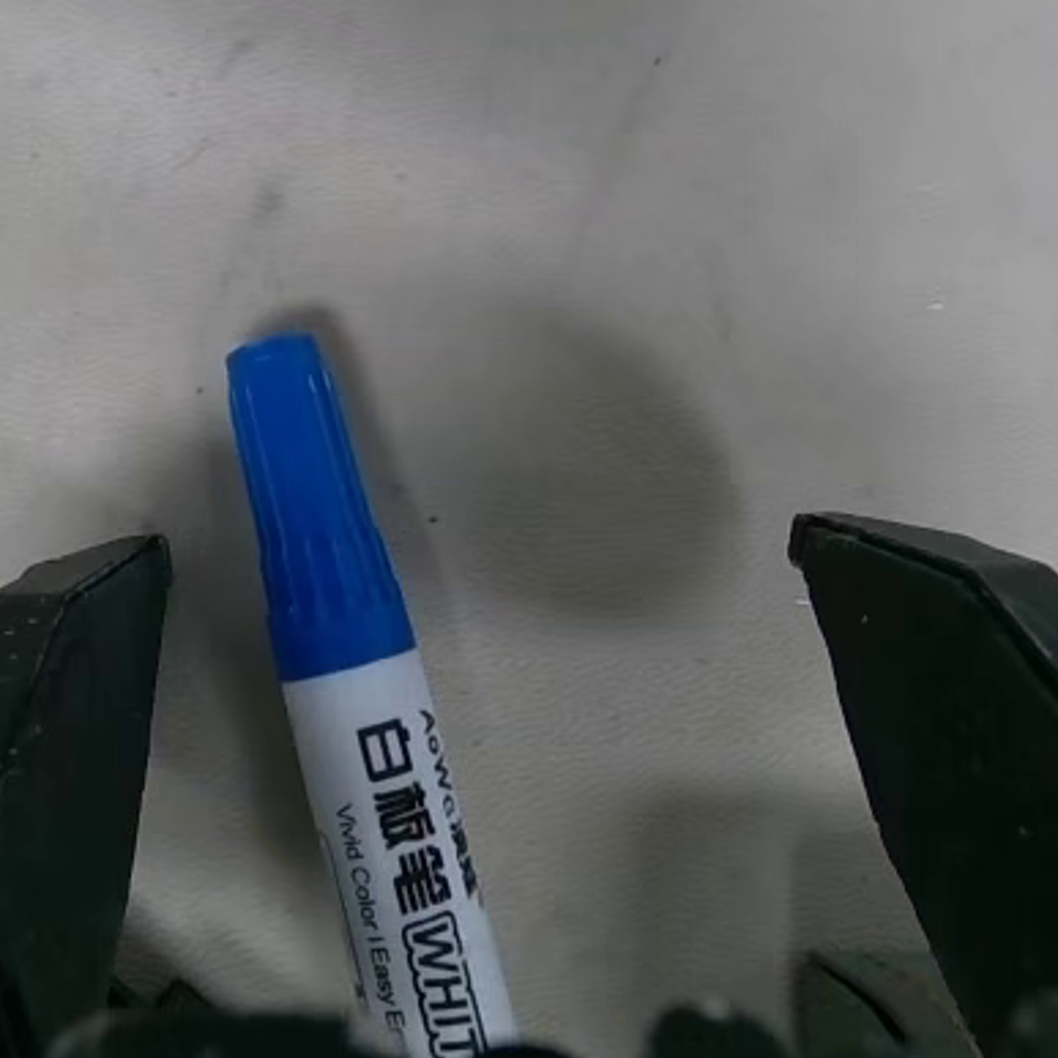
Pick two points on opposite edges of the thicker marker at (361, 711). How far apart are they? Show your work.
True span ~ 1.3 cm
Opposite edges: (294, 729), (427, 695)
Span in pixels = sqrt((427 - 294)**2 + (729 - 695)**2) = 137 px
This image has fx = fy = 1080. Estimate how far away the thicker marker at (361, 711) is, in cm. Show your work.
Depth = focal length * true span / span in pixels = 1080 * 1.3 / 137 = 10.2 cm
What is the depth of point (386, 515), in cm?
11.5
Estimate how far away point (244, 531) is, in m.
0.113
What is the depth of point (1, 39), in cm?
11.5
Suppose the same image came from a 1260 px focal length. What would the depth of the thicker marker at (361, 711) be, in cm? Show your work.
Depth = focal length * true span / span in pixels = 1260 * 1.3 / 137 = 12.0 cm
